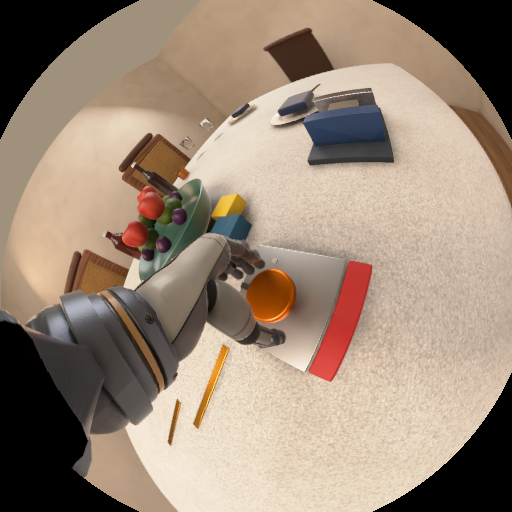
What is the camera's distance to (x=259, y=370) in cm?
20.9

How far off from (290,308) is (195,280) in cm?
13.0

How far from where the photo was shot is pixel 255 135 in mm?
580

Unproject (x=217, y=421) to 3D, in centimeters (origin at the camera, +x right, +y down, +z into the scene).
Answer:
(-7.0, 29.9, 19.6)

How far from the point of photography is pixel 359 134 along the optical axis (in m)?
0.23

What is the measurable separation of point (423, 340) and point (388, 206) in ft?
0.62

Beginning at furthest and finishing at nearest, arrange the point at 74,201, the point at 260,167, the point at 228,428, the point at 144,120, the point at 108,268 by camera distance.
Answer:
1. the point at 144,120
2. the point at 74,201
3. the point at 108,268
4. the point at 260,167
5. the point at 228,428

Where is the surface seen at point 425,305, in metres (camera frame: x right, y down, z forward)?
(0.195, 0.057, 0.119)

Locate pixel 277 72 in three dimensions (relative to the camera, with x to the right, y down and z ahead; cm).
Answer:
(32.1, -273.9, 143.9)

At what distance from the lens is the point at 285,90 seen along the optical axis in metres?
0.79

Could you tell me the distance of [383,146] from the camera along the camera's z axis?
206mm

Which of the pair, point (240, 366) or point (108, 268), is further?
point (108, 268)

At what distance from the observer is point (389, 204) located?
7.45 inches

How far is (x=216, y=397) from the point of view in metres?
0.22

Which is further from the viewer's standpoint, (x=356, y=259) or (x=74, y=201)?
(x=74, y=201)

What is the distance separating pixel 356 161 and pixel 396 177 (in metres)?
0.09

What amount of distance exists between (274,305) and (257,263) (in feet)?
0.18

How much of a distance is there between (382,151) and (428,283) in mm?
237

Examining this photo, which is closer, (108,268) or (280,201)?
(280,201)

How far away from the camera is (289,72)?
1.06 metres

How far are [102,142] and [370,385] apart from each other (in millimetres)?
3101

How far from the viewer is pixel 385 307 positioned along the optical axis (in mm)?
151

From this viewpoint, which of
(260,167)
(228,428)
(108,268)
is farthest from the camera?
(108,268)
